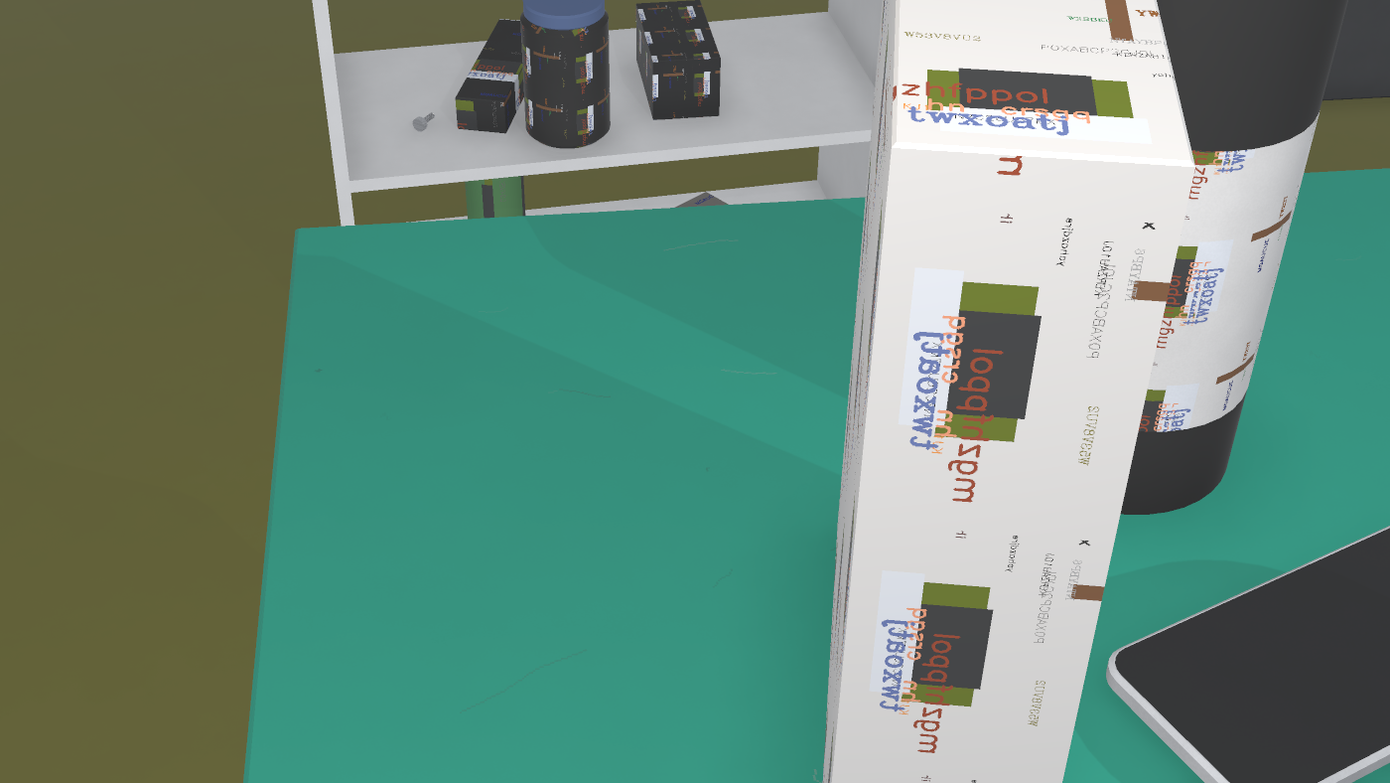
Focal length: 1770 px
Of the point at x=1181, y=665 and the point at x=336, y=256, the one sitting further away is the point at x=336, y=256.
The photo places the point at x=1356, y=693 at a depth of 0.58 m.
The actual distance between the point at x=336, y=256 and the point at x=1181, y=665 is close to 0.41 m.
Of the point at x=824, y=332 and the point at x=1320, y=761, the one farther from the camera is the point at x=824, y=332.
